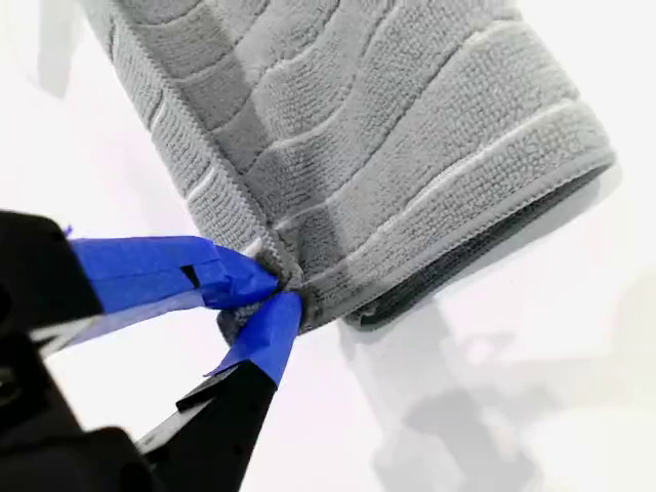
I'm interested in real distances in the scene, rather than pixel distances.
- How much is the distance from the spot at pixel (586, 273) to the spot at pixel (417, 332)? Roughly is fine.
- About 6 cm
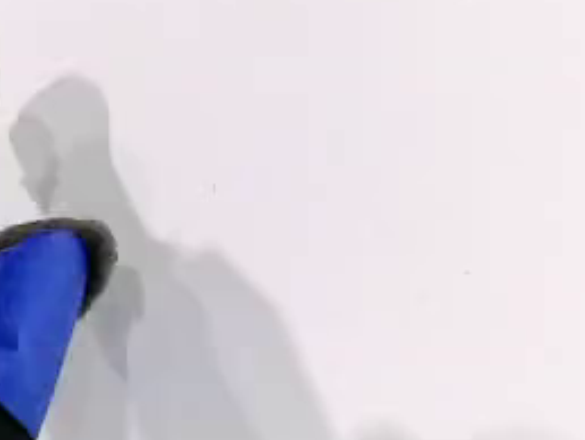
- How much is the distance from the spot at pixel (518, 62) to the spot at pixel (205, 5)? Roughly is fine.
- About 5 cm
